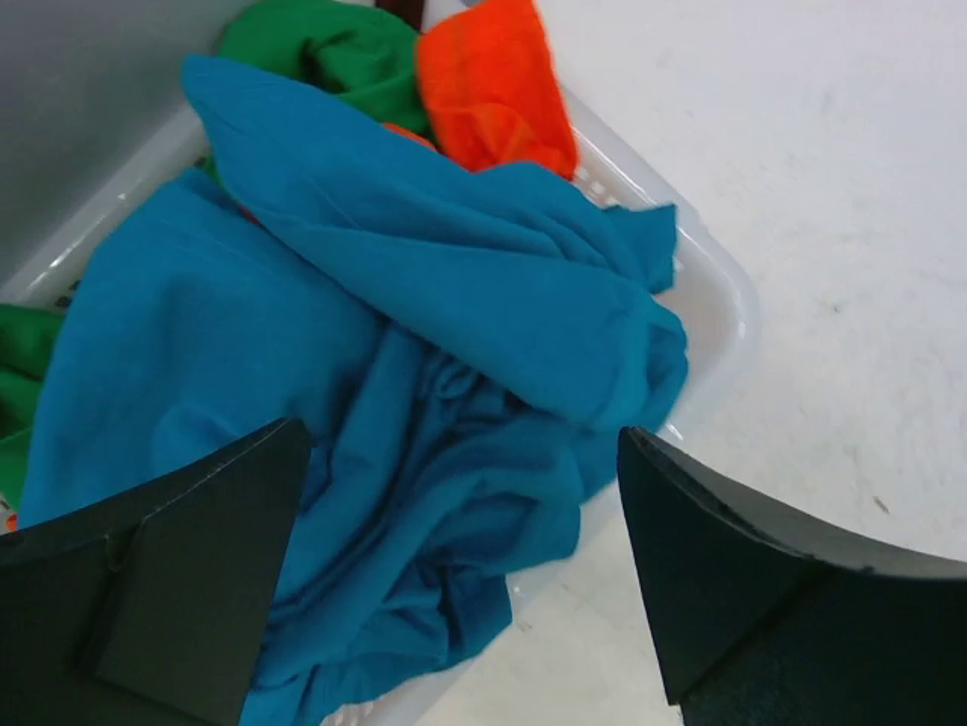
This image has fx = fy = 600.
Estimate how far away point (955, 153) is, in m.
0.373
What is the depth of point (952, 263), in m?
0.369
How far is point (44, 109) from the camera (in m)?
0.226
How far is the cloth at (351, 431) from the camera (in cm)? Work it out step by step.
True span ≈ 18.2 cm
Edges: (62, 334), (578, 507)
Span in pixels = √((578 − 62)² + (507 − 334)²) = 544 px
Depth = focal length × true span / span in pixels = 600 × 18.2 / 544 = 20.1 cm
